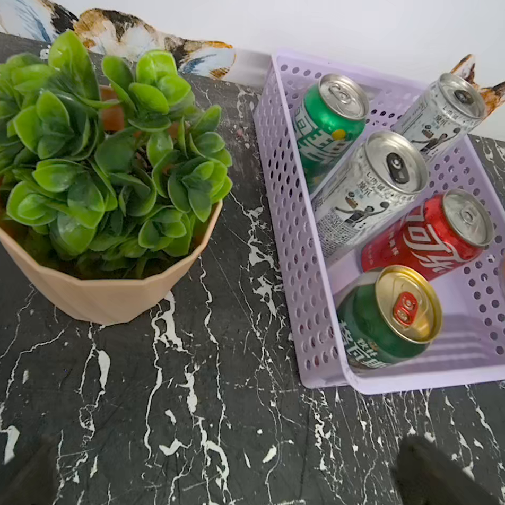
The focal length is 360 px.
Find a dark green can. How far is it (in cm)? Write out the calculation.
Position in the image: (389, 311)
Edges: (341, 330), (439, 301)
Size in pixels = √((439 - 341)² + (330 - 301)²) = 102 px
Actual size ≈ 7.3 cm
Distance from the camera = focal length × actual size / size in pixels = 360 × 7.3 / 102 = 25.8 cm
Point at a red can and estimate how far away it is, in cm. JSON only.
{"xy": [442, 233], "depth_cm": 30.8}
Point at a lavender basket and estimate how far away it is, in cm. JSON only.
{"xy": [485, 346], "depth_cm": 39.9}
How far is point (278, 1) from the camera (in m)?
0.42
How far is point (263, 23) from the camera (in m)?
0.43
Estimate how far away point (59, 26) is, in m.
0.42
